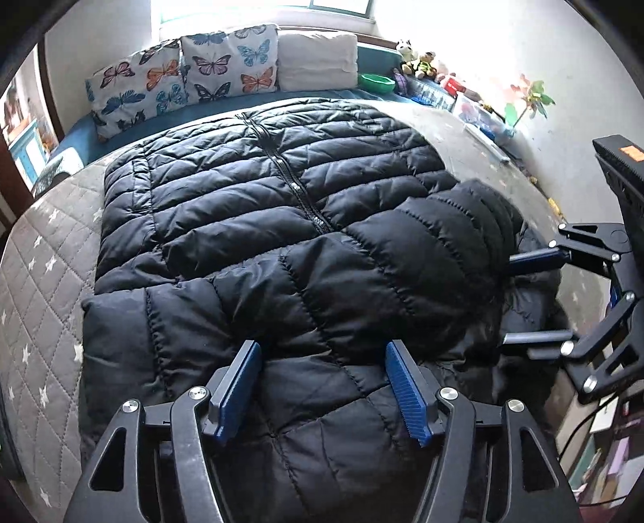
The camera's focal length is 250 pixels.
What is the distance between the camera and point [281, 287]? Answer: Roughly 0.147 m from the viewpoint.
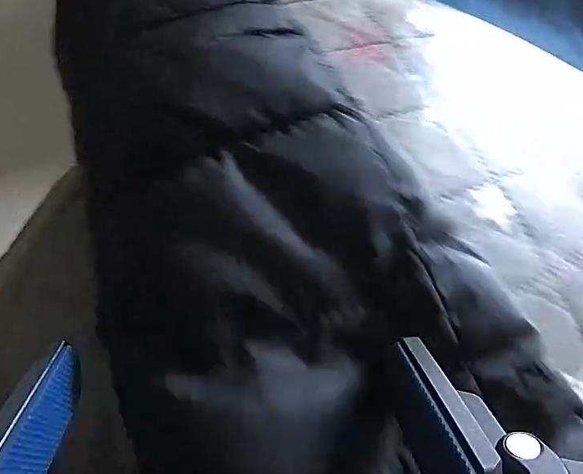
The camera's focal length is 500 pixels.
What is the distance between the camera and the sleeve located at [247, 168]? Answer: Roughly 0.156 m from the viewpoint.
